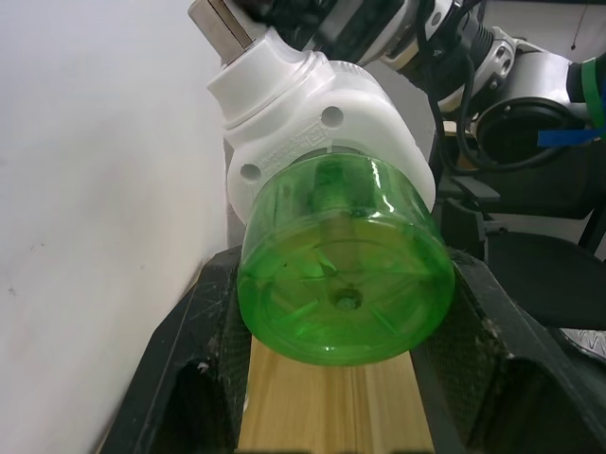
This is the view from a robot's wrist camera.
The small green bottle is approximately 3.8 cm in width.
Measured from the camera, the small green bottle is 6.8 cm away.
